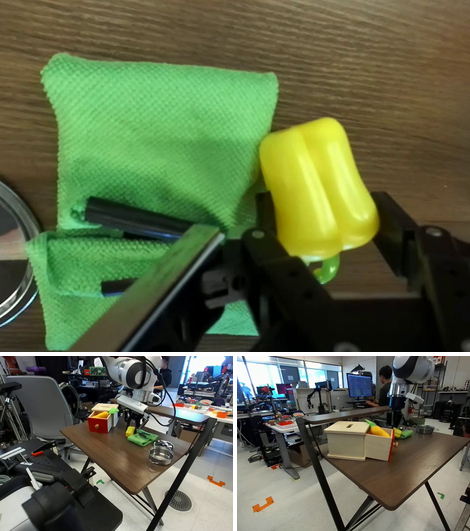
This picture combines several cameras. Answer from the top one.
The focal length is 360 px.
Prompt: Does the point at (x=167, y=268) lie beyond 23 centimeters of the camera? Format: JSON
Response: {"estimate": false}

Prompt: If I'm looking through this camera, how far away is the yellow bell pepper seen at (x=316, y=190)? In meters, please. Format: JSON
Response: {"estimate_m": 0.147}

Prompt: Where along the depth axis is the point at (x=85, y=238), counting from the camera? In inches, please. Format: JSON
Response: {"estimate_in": 7.0}

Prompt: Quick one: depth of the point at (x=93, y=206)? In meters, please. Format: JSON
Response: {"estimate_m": 0.164}

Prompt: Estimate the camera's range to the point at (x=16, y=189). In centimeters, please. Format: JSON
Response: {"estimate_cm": 19.2}

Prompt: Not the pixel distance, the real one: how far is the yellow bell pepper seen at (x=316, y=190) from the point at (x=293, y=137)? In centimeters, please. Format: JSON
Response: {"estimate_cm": 2.6}

